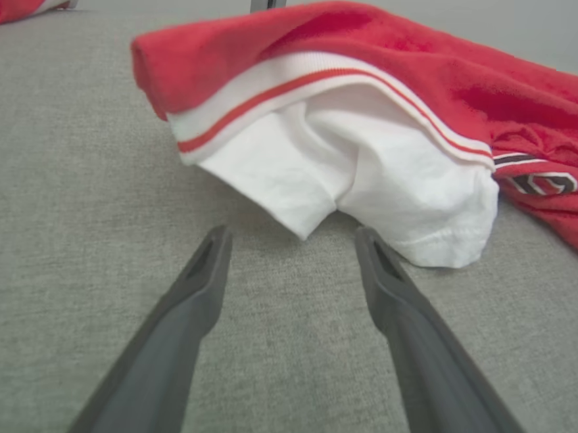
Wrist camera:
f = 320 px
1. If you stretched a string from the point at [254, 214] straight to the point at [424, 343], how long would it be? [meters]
approx 0.103 m
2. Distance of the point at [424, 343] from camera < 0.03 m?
no
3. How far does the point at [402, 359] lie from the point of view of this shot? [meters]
The depth is 0.069 m.
